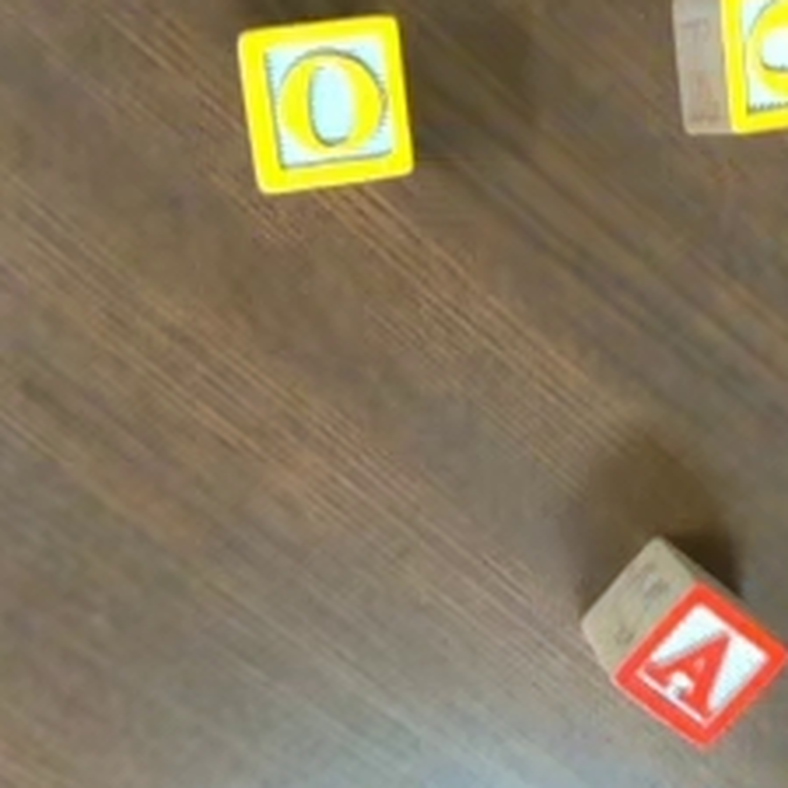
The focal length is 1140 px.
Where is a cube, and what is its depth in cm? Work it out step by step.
Pixel: (323, 68)
Opposite edges: (315, 22), (336, 185)
Size in pixels = sqrt((336 - 315)^2 + (185 - 22)^2) = 164 px
True size ≈ 3.0 cm
Distance from the camera = focal length * true size / size in pixels = 1140 * 3.0 / 164 = 20.9 cm
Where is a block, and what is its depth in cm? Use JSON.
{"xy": [775, 29], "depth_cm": 22.1}
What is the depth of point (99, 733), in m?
0.28
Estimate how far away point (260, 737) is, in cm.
28.1
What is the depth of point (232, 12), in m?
0.24
